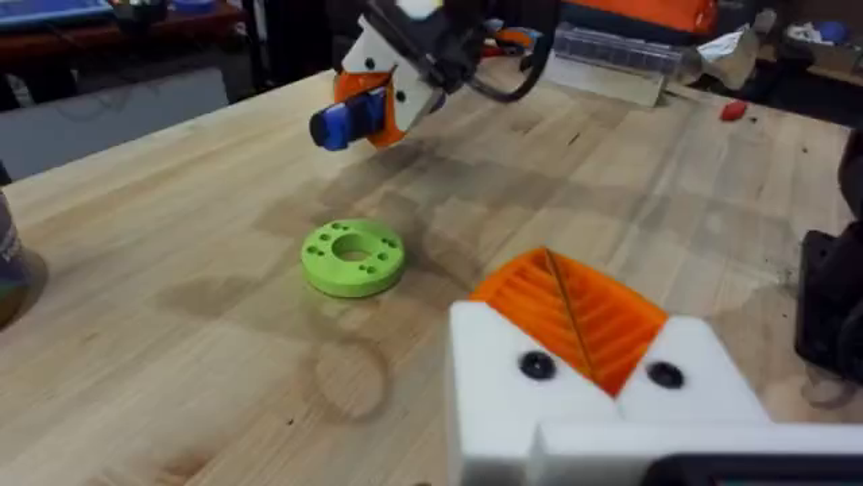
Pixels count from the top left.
Determine whether the lime-green disc is wider than 10 cm. (yes/no)

no

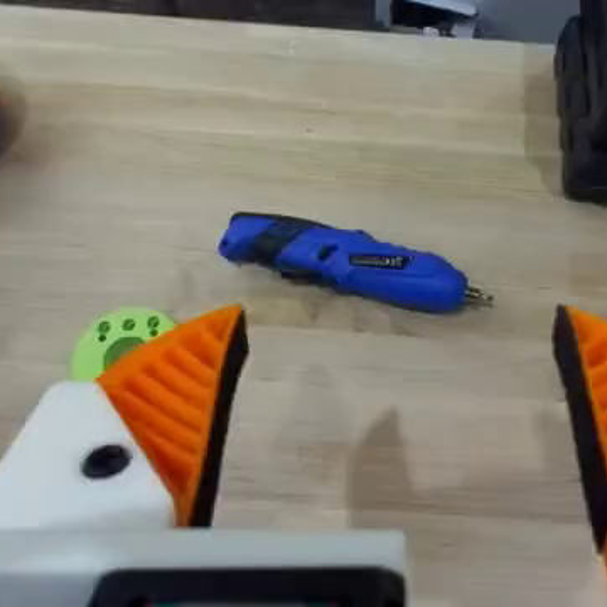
Determine whether the screwdriver is wider than 2.5 cm. (yes/no)

yes

